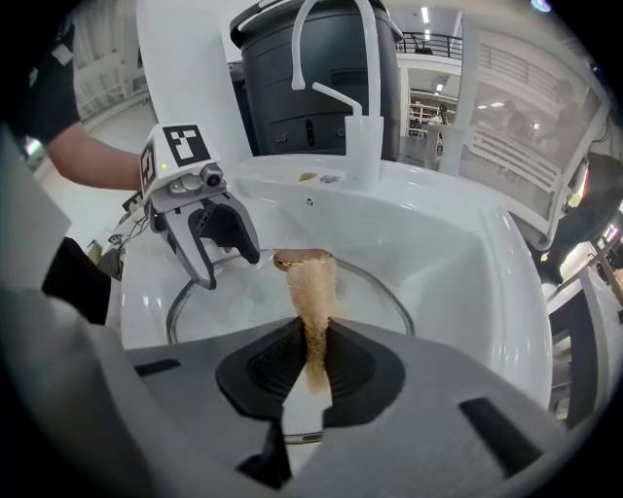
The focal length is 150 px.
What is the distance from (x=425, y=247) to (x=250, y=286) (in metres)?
0.345

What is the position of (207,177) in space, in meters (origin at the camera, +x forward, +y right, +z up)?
(0.141, -0.126, 0.078)

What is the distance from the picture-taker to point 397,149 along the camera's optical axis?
412 millimetres

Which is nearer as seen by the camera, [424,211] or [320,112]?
[424,211]

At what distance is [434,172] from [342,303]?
0.994 ft

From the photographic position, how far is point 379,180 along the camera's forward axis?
23.3 centimetres

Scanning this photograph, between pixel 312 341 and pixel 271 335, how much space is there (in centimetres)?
4.0

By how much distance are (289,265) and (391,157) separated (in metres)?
0.514

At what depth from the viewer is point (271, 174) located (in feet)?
1.149

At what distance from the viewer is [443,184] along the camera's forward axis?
0.193m

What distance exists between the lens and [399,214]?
20.3 cm

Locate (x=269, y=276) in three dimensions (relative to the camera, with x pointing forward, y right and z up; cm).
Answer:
(31.9, -10.3, -7.6)

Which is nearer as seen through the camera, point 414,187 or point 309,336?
point 309,336

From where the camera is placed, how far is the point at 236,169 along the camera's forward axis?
434 millimetres

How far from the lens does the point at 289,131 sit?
439 mm

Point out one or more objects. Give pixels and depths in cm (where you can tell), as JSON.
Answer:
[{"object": "lid", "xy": [375, 292], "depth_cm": 26.5}, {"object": "knob", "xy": [303, 258]}, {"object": "sponge", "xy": [313, 301], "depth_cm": 8.8}]

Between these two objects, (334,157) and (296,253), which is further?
(334,157)

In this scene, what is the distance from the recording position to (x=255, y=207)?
36.2 cm
